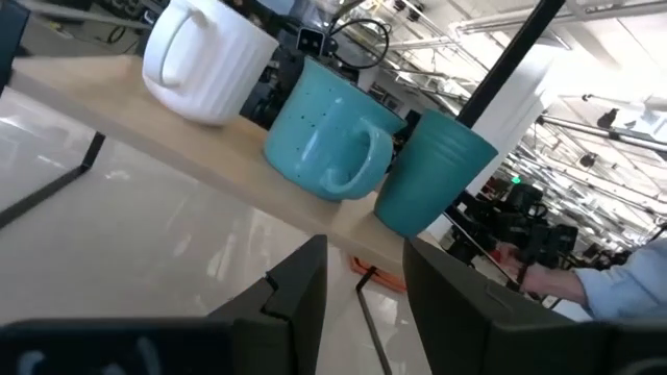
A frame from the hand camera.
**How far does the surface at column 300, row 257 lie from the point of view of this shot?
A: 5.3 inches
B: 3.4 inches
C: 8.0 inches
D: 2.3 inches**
B

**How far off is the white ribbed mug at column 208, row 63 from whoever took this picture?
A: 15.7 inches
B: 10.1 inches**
B

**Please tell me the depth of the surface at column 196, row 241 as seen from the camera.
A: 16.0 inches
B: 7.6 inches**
A

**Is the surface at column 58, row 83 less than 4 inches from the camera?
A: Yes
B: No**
B

